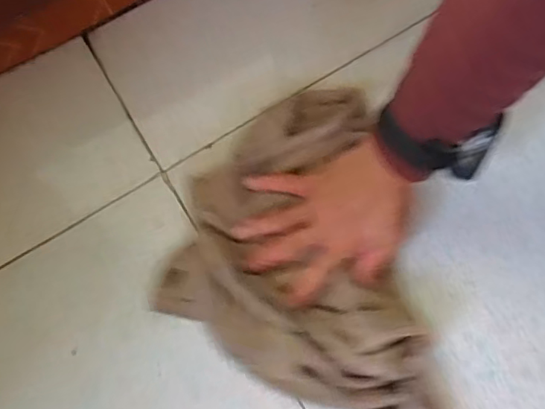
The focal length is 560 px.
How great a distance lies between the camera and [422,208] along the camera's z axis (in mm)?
570

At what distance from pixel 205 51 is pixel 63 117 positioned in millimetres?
176

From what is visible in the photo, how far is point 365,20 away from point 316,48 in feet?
0.212

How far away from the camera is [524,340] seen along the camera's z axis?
0.532 meters

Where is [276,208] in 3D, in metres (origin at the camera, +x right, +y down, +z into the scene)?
(0.004, 0.003, 0.555)

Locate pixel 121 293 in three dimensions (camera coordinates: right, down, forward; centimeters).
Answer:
(-14.8, 8.6, 55.6)

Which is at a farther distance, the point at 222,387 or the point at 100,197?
the point at 100,197

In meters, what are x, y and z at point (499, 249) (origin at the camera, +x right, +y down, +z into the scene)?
(0.224, 0.043, 0.559)

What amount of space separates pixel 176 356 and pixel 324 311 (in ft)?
0.478

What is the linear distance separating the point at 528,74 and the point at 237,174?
11.08 inches

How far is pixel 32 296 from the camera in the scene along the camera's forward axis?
55.8 centimetres

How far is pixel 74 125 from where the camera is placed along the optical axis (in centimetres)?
60.9

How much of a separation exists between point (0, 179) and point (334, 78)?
37.9cm

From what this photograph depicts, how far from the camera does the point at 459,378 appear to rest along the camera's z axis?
52.6 cm

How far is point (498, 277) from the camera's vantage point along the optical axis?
550 mm

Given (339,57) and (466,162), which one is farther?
(339,57)

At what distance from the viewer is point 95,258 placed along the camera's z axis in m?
0.569

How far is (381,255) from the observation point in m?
0.530

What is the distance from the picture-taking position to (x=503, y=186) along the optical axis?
57.9 cm

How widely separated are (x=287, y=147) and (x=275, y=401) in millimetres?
242

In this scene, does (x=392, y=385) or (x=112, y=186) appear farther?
(x=112, y=186)
